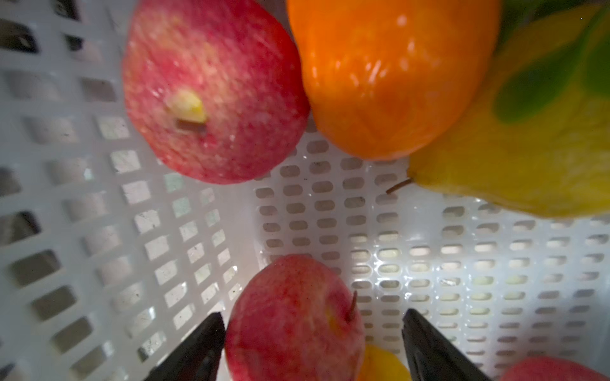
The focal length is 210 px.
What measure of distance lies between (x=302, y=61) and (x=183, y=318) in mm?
103

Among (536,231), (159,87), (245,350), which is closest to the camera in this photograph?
(159,87)

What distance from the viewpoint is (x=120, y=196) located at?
2.84 inches

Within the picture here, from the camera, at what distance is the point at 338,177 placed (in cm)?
11.0

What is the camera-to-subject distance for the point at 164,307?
0.085 meters

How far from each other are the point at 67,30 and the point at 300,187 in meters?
0.092

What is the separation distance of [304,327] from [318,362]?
0.46 inches

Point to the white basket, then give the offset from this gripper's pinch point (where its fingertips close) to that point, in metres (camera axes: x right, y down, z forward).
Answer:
[462,264], offset (0.083, -0.018, 0.020)

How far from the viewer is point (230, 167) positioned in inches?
2.59

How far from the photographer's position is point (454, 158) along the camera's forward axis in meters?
0.068

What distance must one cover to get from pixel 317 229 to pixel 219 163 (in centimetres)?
6.9

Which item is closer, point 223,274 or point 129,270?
point 129,270

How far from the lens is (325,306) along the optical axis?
0.307ft

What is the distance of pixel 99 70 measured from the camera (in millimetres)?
68

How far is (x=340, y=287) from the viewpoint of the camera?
0.109 meters

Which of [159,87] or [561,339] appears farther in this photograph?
[561,339]

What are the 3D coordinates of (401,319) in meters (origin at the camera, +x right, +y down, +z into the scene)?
(0.055, 0.068, 0.130)

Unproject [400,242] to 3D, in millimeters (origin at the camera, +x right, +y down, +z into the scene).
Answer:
(49, 22, 116)

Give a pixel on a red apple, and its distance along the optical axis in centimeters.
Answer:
(294, 329), 8.0 centimeters
